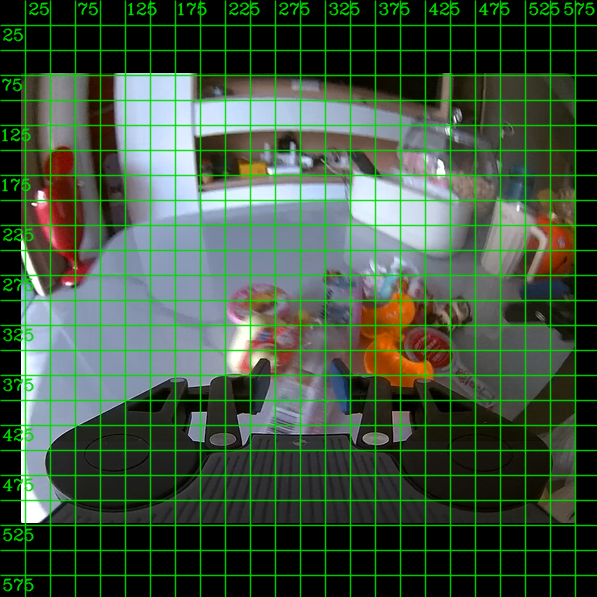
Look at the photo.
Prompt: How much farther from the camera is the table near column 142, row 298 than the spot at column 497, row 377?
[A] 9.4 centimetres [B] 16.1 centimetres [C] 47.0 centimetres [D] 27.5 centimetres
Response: A

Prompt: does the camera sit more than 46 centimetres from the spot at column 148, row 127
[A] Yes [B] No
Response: A

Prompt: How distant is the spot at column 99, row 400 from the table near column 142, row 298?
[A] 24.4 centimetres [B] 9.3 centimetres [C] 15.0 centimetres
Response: C

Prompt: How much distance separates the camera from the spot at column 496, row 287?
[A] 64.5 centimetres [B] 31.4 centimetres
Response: B

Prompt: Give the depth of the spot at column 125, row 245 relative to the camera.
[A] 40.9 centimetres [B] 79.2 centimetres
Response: A

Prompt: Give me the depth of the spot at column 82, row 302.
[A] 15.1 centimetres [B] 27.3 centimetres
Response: B

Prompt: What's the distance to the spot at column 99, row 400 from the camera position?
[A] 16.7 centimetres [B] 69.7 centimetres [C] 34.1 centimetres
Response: A

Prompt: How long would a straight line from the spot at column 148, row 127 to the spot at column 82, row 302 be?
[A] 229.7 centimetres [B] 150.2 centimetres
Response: B

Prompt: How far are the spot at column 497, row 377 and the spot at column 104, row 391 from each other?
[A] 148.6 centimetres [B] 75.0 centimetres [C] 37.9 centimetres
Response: C

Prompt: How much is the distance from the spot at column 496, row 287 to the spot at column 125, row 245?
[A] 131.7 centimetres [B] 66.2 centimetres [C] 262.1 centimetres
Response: B

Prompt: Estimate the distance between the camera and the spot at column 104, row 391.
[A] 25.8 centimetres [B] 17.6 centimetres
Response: B

